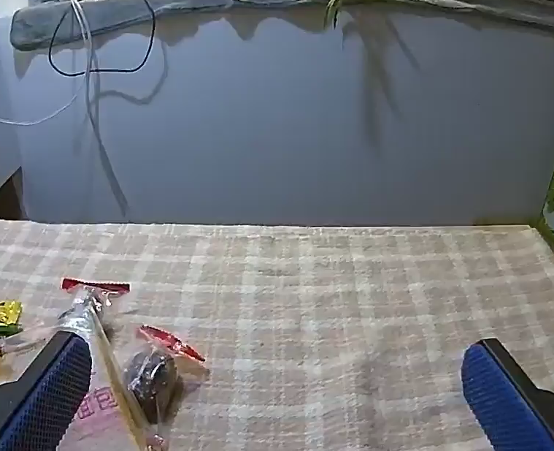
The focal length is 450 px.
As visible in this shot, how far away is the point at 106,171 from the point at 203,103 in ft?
0.81

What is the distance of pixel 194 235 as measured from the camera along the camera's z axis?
1.406 ft

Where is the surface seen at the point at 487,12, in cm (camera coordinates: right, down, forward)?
(37.4, -37.1, 66.5)

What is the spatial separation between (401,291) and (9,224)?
411 mm

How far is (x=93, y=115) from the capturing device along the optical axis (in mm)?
780

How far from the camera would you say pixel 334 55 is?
722 mm

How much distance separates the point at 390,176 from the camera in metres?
0.84

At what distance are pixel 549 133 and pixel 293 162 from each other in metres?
0.53

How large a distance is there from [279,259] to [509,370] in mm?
313

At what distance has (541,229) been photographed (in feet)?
2.81

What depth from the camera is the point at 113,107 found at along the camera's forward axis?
2.531ft

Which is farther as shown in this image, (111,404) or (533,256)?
(533,256)

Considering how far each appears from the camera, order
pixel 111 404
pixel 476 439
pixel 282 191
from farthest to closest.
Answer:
pixel 282 191
pixel 476 439
pixel 111 404

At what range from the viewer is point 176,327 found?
1.075 feet

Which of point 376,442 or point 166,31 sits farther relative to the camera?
point 166,31

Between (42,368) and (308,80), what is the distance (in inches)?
28.52

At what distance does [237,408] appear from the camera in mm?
270

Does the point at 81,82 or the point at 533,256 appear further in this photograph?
the point at 81,82

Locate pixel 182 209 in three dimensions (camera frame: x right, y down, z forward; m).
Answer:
(-0.189, -0.032, 0.883)

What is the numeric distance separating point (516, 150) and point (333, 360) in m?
0.71

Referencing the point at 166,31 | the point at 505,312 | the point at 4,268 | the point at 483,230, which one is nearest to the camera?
the point at 505,312

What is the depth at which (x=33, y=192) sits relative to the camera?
0.88m

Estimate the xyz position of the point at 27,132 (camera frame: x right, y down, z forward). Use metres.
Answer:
(-0.506, -0.185, 0.797)
